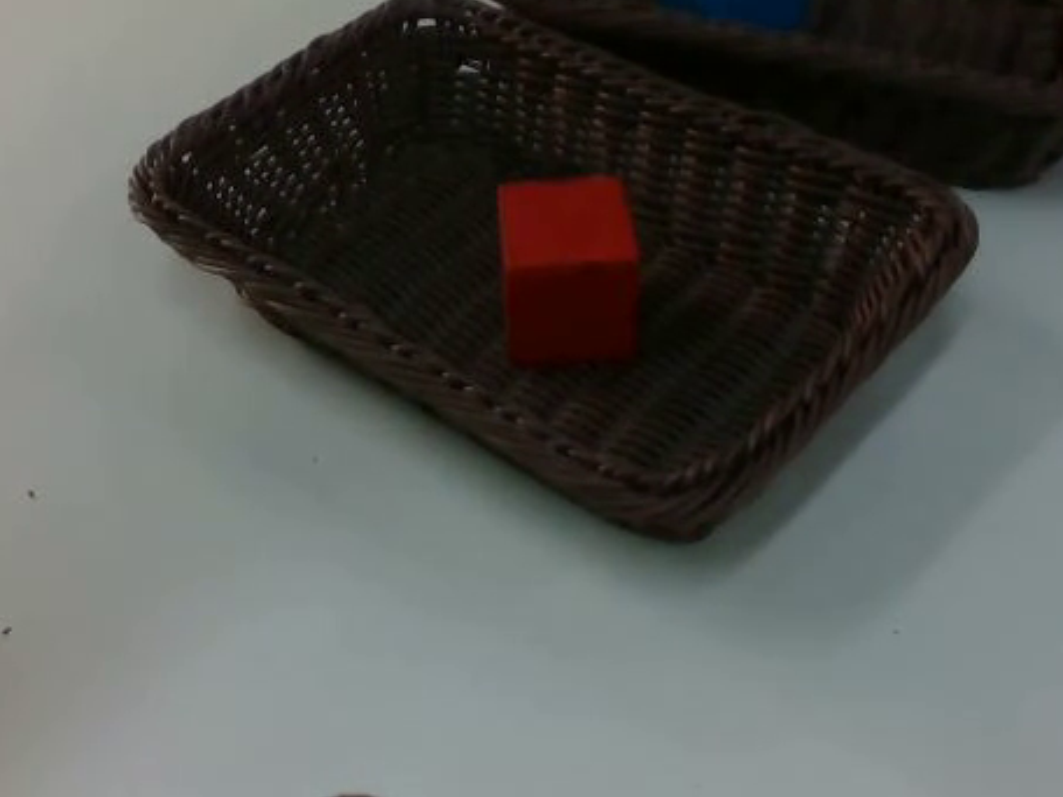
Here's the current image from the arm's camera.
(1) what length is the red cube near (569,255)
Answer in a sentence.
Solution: The maximum extent of the red cube near (569,255) is roughly 68 mm.
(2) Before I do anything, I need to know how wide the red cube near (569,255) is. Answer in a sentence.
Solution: The red cube near (569,255) measures 48 mm across.
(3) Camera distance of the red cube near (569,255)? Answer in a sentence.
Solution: The camera sees the red cube near (569,255) at a depth of 513 mm.
